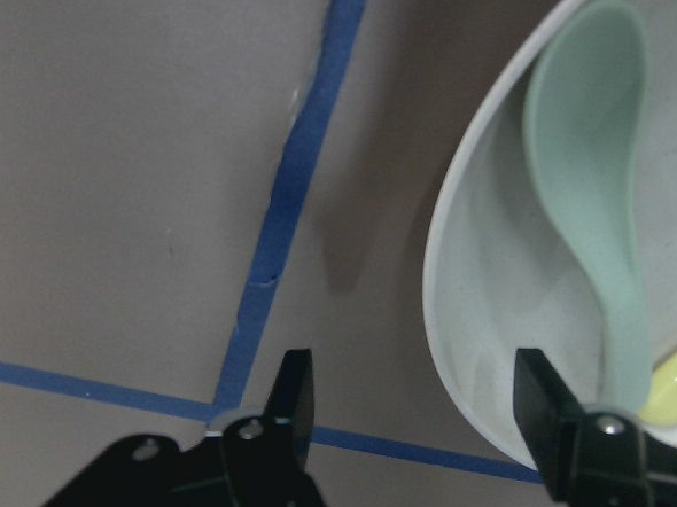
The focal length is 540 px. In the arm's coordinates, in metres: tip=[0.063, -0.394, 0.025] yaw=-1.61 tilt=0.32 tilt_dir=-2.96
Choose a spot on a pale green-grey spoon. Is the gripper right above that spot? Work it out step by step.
Pale green-grey spoon: at (588, 80)
Spot straight below the gripper: (405, 317)
Gap right in the picture ~ 0.045 m
Gap up in the picture ~ 0.080 m
Picture right, in the arm's axes = (cos(yaw), sin(yaw)) = (cos(-1.61), sin(-1.61)) = (-0.039, -0.999)
Picture up, in the arm's axes = (-sin(yaw), cos(yaw)) = (0.999, -0.039)
Move = gap right * picture right + gap up * picture up = 0.045 * (-0.039, -0.999) + 0.080 * (0.999, -0.039) = (0.078, -0.048) m
Target = tip + move = (0.063, -0.394) + (0.078, -0.048) = (0.141, -0.442) m
Distance to move = sqrt(0.078**2 + (-0.048)**2) = 0.092 m
Lined up (within 0.02 m)? 0.092 >= 0.02, so no
